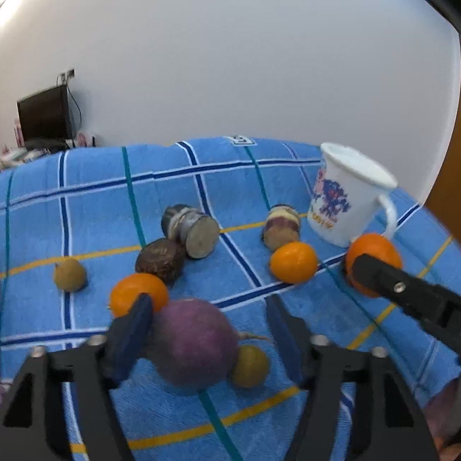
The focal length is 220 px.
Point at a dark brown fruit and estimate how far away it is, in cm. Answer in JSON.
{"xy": [160, 261], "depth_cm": 15.4}
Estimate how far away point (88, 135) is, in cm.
120.8
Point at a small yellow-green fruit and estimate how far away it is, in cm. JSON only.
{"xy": [249, 367], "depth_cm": 10.7}
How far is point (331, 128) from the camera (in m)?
0.843
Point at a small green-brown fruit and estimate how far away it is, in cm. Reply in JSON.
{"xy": [70, 275], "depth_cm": 14.1}
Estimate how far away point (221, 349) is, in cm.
9.6
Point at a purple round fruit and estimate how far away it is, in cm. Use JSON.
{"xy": [194, 342], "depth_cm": 9.3}
